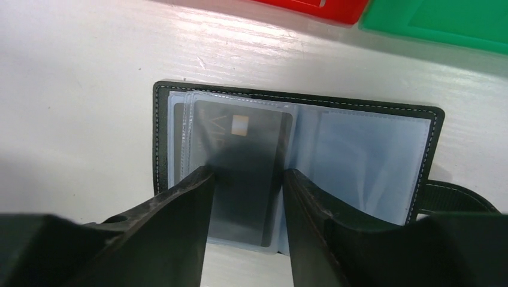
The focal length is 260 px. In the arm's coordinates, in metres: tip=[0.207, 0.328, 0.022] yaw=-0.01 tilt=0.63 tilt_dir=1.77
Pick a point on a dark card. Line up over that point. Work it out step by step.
Dark card: pixel (243, 134)
Spot straight below the gripper: (247, 173)
Gap right in the picture ~ -0.002 m
Gap up in the picture ~ 0.023 m
Picture right, in the arm's axes = (cos(yaw), sin(yaw)) = (cos(-0.01), sin(-0.01)) = (1.000, -0.010)
Picture up, in the arm's axes = (-sin(yaw), cos(yaw)) = (0.010, 1.000)
Move = gap right * picture right + gap up * picture up = -0.002 * (1.000, -0.010) + 0.023 * (0.010, 1.000) = (-0.002, 0.023) m
Goal = tip + move = (0.207, 0.328) + (-0.002, 0.023) = (0.205, 0.351) m
Length of the move = sqrt((-0.002)**2 + 0.023**2) = 0.023 m
Lined up already (within 0.02 m)? 0.023 >= 0.02, so no
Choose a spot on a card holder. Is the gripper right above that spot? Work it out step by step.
Card holder: pixel (371, 155)
Spot straight below the gripper: (247, 173)
Gap right in the picture ~ 0.069 m
Gap up in the picture ~ 0.013 m
Picture right, in the arm's axes = (cos(yaw), sin(yaw)) = (cos(-0.01), sin(-0.01)) = (1.000, -0.010)
Picture up, in the arm's axes = (-sin(yaw), cos(yaw)) = (0.010, 1.000)
Move = gap right * picture right + gap up * picture up = 0.069 * (1.000, -0.010) + 0.013 * (0.010, 1.000) = (0.069, 0.012) m
Goal = tip + move = (0.207, 0.328) + (0.069, 0.012) = (0.276, 0.340) m
Length of the move = sqrt(0.069**2 + 0.012**2) = 0.070 m
Lined up (within 0.02 m)? 0.070 >= 0.02, so no
